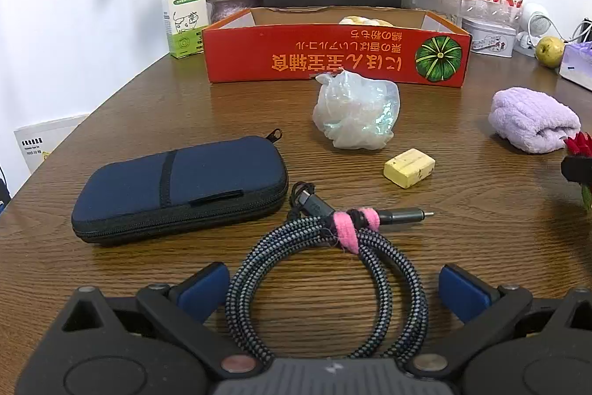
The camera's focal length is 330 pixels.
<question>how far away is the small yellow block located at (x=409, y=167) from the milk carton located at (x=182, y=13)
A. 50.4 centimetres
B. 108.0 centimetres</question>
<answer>A.</answer>
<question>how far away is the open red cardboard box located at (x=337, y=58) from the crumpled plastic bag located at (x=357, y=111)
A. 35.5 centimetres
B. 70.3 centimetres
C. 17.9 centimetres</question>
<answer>C.</answer>
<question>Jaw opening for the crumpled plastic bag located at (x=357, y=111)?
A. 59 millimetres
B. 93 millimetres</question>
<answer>A.</answer>
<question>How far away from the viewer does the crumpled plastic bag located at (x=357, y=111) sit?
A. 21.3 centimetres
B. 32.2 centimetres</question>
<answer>A.</answer>
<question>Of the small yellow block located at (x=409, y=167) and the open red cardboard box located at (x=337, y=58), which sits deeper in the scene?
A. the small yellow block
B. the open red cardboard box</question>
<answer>B.</answer>
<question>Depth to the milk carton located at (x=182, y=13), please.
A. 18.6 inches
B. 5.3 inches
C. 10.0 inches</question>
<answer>A.</answer>
